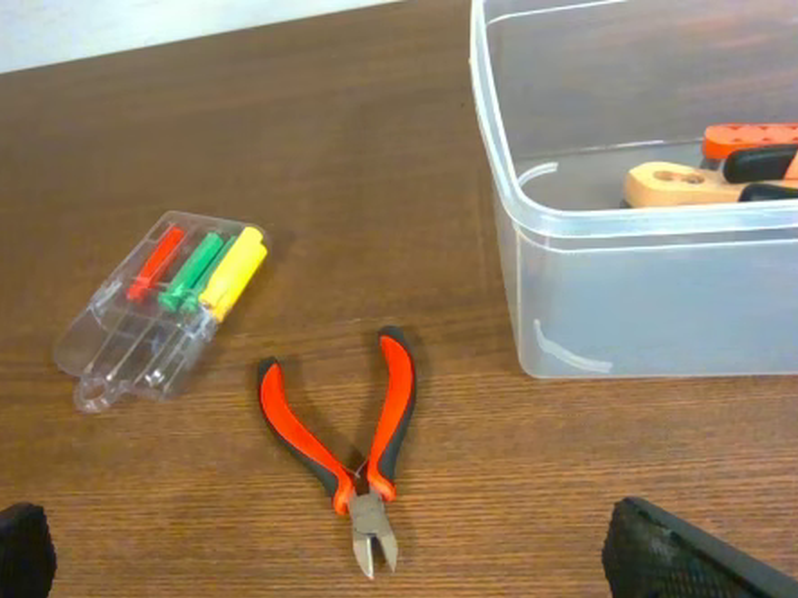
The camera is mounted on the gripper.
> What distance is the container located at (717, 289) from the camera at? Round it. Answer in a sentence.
It's roughly 19 centimeters from the lens.
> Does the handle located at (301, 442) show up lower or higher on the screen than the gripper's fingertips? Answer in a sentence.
In the photo, the handle located at (301, 442) appears higher than the gripper's fingertips.
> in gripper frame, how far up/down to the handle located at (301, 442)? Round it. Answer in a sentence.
Shift 8 centimeters down.
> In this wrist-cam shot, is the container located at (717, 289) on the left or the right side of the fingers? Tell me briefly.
Should be right.
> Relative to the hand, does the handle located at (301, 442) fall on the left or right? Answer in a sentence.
The answer is left.
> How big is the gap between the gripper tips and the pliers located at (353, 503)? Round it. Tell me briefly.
About 13 centimeters straight-line.
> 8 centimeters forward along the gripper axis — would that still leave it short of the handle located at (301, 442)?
yes
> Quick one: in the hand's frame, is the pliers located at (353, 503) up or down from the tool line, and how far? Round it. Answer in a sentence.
Move the gripper 8 centimeters down.
